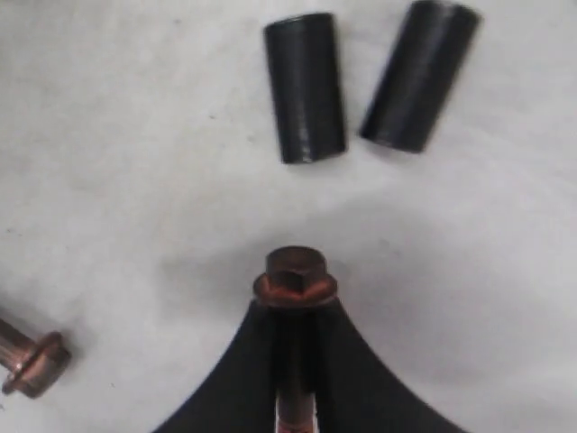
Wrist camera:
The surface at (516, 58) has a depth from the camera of 12.0 centimeters.
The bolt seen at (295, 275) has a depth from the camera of 9.7 centimeters.
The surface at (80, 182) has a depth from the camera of 12.6 centimeters.
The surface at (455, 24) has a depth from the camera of 10.3 centimeters.
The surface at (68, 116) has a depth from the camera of 12.1 centimeters.
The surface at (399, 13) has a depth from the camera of 11.7 centimeters.
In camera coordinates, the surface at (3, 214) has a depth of 12.7 centimeters.
